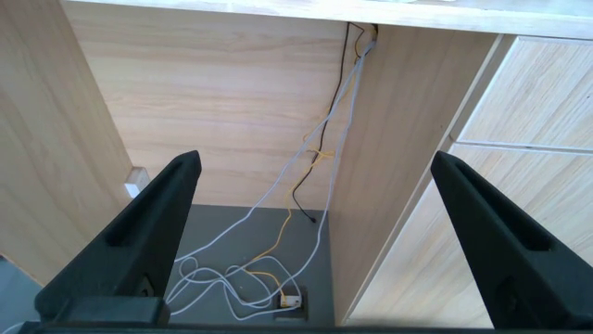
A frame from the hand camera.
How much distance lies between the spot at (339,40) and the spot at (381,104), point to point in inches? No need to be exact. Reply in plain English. They're about 9 inches apart.
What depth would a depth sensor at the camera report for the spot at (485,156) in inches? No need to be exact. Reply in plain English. Roughly 15 inches.
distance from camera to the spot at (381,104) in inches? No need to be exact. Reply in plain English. It's about 26 inches away.
